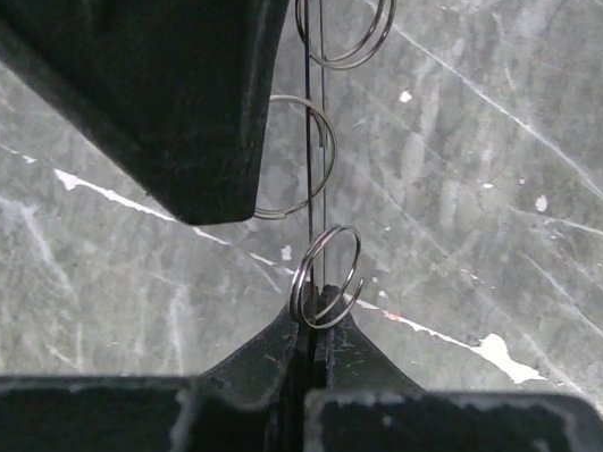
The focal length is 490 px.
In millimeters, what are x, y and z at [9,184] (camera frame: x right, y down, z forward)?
(-202, -29, 357)

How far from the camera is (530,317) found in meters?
0.242

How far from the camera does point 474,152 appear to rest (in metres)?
0.261

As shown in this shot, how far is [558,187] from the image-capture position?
245 millimetres

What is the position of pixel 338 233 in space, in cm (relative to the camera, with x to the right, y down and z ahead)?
(2.2, 0.4, 28.0)

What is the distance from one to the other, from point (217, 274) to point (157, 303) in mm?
44

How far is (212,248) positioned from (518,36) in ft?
0.696

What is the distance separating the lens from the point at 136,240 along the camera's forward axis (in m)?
0.320

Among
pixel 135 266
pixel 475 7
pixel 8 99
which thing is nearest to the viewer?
pixel 475 7

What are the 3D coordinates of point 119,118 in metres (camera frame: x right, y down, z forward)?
(-0.024, -0.014, 0.067)

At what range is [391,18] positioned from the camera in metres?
0.283

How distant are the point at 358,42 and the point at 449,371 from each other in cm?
19.4

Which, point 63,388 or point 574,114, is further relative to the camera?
point 574,114

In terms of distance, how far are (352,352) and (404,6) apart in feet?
0.818

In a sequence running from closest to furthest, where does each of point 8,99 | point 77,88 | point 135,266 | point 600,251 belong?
point 77,88 < point 600,251 < point 135,266 < point 8,99

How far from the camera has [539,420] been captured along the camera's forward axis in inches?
1.22

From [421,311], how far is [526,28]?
0.540ft

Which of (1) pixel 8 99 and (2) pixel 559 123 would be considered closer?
(2) pixel 559 123

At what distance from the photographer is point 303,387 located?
0.079 m

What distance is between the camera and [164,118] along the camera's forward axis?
0.070 metres

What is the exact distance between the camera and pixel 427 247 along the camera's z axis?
0.862 ft

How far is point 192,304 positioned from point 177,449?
0.278 metres
